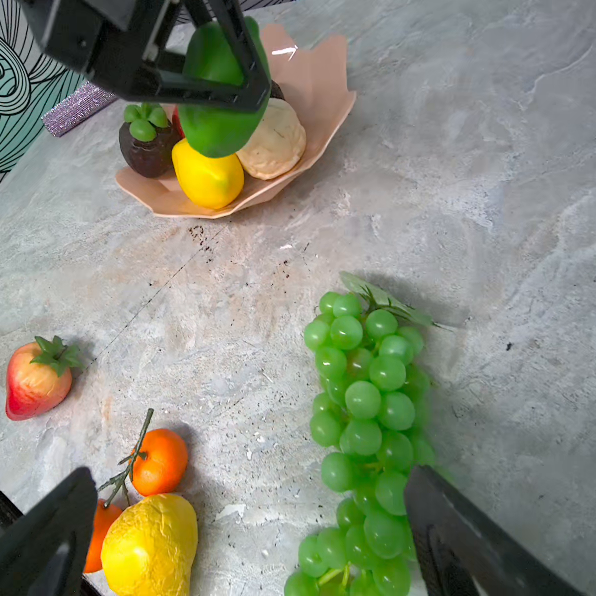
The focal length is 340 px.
If you scatter-plot the objects' pixel coordinates on matplotlib's default y-up axes without inverting them, which of the dark purple fruit at column 148, row 156 or the lemon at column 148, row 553 is plotted lower? The dark purple fruit.
Is a left pan the correct fix for the dark purple fruit at column 148, row 156 being off-centre? Yes.
Which of the lemon or the dark purple fruit at column 148, row 156 sits with a smaller gap to the image's upper border? The dark purple fruit.
A laser rangefinder at the camera fires one pulse that strikes both the dark purple fruit at column 148, row 156 and the lemon. Does the reflection off the dark purple fruit at column 148, row 156 come back later? Yes.
A robot must accept the correct claim about distance to the camera. Which does it accept: the lemon is nearer or the dark purple fruit at column 148, row 156 is nearer? The lemon is nearer.
